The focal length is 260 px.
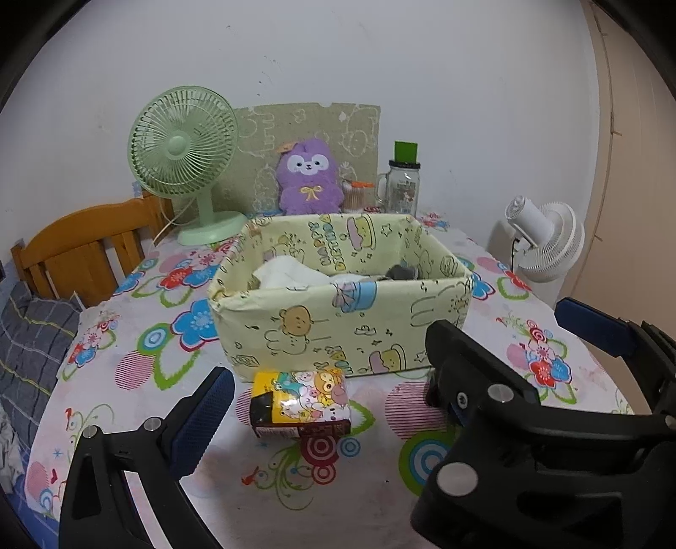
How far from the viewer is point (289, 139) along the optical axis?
542 millimetres

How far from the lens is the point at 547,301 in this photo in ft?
3.38

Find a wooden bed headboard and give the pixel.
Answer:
[88, 249]

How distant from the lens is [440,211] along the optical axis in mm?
713

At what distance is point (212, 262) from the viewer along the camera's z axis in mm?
402

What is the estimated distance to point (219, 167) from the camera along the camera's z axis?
39.0cm

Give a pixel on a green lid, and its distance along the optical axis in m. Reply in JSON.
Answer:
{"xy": [405, 152], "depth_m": 0.482}

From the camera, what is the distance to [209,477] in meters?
0.14

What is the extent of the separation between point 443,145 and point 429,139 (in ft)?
0.15

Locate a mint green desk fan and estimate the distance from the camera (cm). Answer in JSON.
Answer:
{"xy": [183, 150], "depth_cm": 32.4}

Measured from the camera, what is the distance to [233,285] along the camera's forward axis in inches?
7.58

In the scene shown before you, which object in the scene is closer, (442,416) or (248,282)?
(442,416)

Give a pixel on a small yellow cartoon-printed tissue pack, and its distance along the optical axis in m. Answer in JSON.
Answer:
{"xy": [301, 401], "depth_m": 0.176}

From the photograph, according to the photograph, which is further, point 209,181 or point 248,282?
point 209,181

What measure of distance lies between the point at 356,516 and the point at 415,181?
577mm

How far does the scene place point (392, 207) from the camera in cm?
54.8

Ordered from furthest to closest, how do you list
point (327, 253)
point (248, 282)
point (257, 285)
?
point (327, 253) > point (257, 285) > point (248, 282)

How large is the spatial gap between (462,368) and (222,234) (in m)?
0.52

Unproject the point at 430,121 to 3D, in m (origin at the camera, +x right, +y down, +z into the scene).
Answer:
(0.243, -0.468, 0.556)

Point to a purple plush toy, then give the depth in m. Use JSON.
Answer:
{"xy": [309, 180], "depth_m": 0.501}

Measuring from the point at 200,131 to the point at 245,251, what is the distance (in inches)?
11.11

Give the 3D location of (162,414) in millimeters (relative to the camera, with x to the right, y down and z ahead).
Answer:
(-157, 105, 173)
